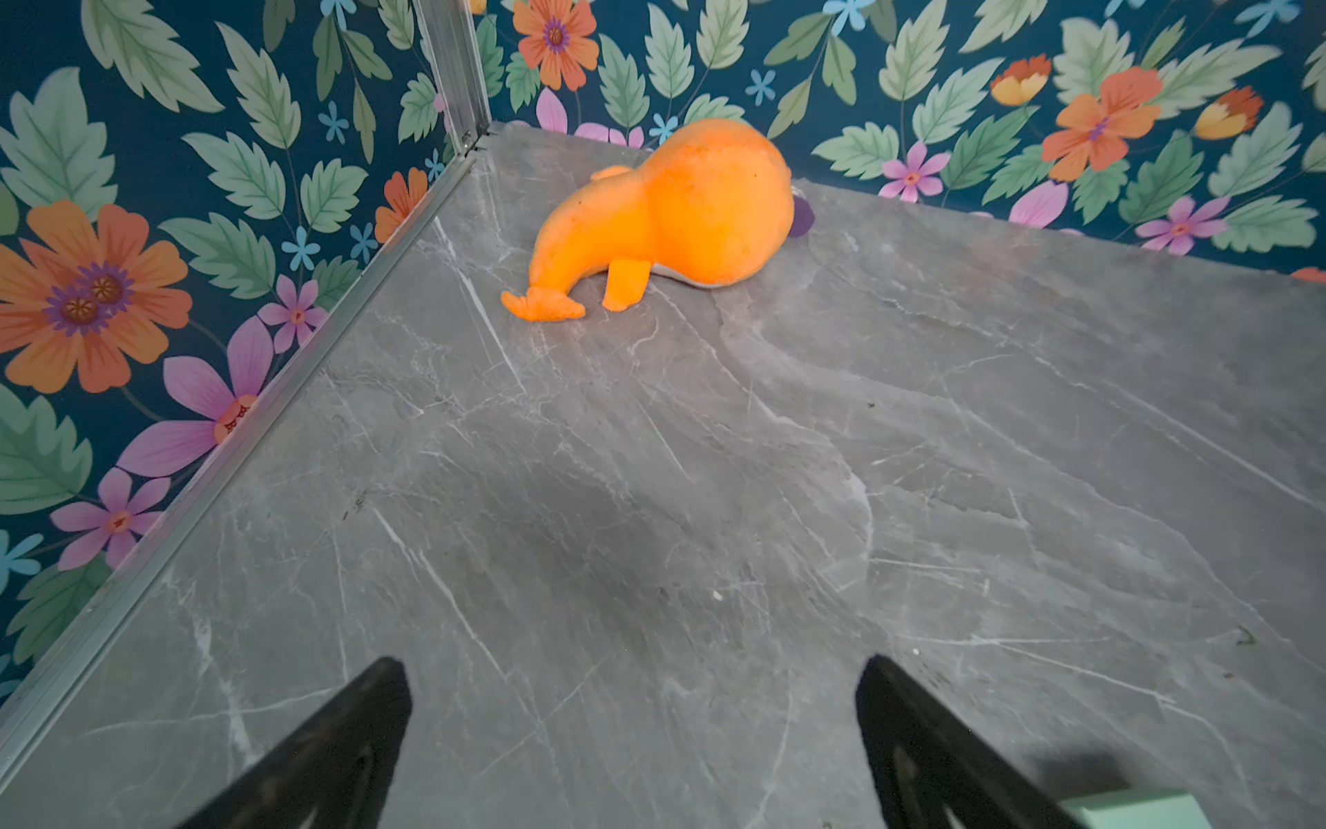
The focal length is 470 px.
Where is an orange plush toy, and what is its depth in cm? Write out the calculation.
Position in the image: (693, 217)
Edge pixels: (510, 310), (786, 165)
Size in the image = √((786 − 510)² + (310 − 165)²) = 312 px
Physical size ≈ 21.9 cm
Distance from the camera = focal length × physical size / size in the image = 470 × 21.9 / 312 = 33.0 cm
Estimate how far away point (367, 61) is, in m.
0.396
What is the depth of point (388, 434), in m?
0.304
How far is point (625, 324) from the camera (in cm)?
35.9
